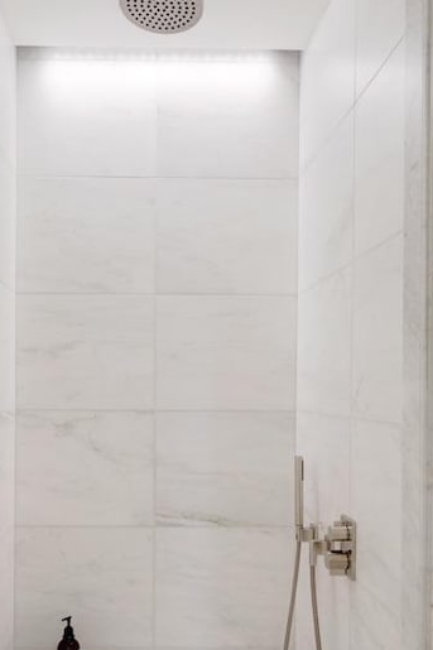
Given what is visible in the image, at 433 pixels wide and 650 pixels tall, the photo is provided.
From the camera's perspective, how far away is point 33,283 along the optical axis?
2122mm

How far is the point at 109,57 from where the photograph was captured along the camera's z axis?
2.22 meters

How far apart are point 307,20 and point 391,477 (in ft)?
4.48

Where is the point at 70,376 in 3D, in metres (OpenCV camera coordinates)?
(-0.46, 0.16, 2.10)

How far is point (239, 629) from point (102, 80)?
1781mm

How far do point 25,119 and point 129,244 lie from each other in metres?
0.51

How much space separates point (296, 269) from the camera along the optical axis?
2.22 metres

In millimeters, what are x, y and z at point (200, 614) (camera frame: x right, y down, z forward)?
(-50, 909, 2058)

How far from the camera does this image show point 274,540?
82.9 inches

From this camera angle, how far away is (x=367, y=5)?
159 cm

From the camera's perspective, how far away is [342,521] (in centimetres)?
156

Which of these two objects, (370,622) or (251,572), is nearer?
(370,622)

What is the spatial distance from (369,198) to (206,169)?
2.67 ft

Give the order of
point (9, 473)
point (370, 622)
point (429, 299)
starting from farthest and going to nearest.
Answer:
point (9, 473)
point (370, 622)
point (429, 299)

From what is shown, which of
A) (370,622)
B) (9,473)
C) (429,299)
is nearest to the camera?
(429,299)

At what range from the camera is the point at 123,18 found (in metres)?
2.00

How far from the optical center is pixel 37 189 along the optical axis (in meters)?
2.15

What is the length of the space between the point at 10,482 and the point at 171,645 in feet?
2.36

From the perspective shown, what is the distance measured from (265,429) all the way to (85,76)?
1249 mm

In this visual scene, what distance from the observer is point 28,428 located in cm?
207

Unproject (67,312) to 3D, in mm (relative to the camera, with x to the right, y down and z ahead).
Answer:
(-469, -37, 2121)

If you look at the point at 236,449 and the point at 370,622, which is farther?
the point at 236,449

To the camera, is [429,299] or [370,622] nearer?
[429,299]
